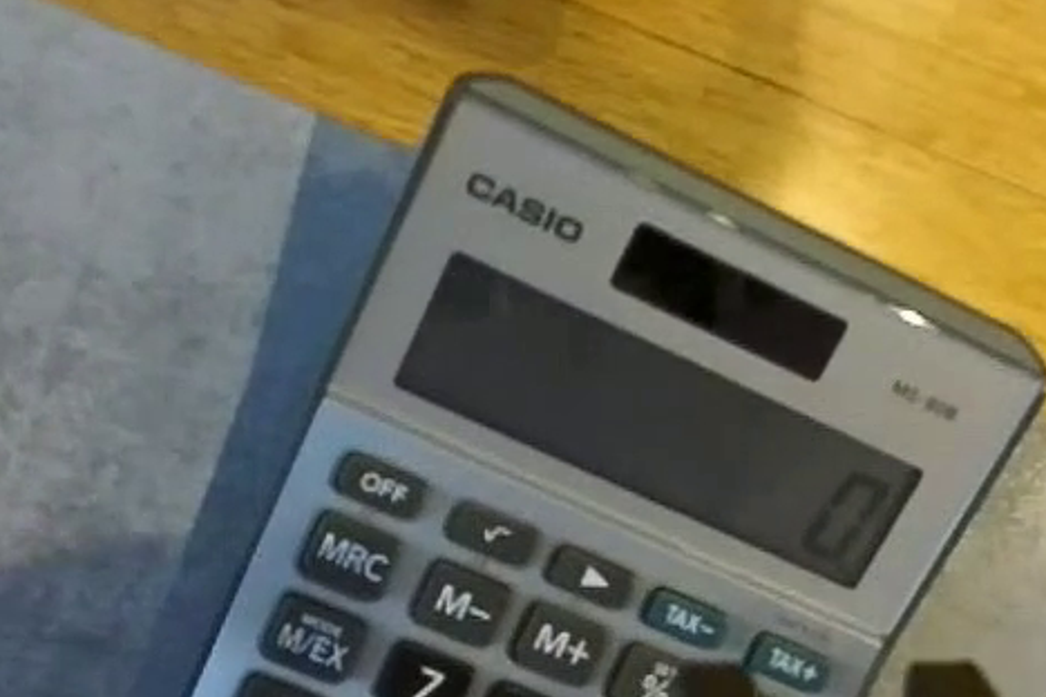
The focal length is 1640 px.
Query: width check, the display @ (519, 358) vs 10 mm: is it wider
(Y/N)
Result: Y
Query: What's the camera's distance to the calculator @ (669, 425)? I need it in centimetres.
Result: 25.8 cm
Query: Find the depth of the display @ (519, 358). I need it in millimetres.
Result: 252 mm
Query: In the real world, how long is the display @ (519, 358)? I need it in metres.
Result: 0.083 m
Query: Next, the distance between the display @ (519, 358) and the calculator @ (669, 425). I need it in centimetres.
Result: 2.6 cm
